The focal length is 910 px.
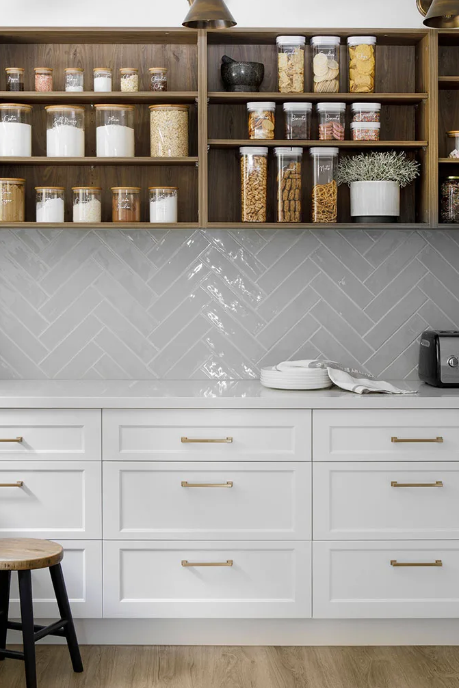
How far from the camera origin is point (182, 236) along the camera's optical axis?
3929 millimetres

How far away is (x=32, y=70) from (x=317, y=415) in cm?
188

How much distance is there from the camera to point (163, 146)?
143 inches

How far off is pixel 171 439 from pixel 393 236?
53.8 inches

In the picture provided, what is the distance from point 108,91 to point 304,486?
5.69ft

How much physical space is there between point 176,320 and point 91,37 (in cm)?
122

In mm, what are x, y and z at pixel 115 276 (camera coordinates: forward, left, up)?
(3922, 493, 292)

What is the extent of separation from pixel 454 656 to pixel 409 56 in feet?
7.94

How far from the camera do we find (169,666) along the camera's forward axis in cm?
326

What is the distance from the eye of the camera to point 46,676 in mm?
3152

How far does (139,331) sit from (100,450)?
723 mm

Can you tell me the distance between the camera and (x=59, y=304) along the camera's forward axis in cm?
392

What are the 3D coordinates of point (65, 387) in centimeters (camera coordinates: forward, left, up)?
(363, 65, -17)

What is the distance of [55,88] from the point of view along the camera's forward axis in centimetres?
386

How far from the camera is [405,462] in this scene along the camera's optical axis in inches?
135

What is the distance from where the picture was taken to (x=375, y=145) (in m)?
3.67

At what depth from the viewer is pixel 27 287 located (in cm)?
391

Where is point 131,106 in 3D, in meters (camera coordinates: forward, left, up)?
(3.76, 0.41, 0.99)
